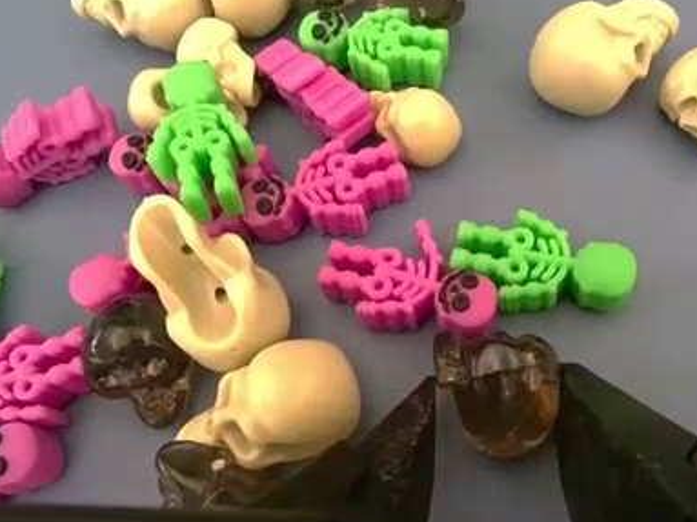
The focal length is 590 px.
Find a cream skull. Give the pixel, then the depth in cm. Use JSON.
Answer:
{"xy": [277, 404], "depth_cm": 9.7}

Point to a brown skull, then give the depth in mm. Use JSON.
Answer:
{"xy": [501, 391], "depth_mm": 93}

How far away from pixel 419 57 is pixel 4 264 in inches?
4.04

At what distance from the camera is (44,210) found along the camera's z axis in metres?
0.144

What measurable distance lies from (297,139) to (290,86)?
1.3 cm

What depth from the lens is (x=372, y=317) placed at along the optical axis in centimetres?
11.1

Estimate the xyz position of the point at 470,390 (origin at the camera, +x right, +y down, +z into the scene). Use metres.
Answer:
(0.020, 0.021, 0.095)

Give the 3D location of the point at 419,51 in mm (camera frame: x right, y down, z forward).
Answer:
(16, -47, 134)

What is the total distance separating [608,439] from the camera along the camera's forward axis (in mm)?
72

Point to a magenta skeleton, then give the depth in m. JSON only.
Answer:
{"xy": [392, 282], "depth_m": 0.111}

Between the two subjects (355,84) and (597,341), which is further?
(355,84)

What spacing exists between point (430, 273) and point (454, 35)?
6.8cm

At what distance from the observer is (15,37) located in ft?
0.560

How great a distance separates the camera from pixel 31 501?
4.53 inches

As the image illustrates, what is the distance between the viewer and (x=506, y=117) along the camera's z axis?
0.434 feet

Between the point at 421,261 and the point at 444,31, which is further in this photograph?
the point at 444,31

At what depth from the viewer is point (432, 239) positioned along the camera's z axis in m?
0.115

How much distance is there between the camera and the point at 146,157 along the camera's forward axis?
133mm

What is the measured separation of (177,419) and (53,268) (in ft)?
0.156
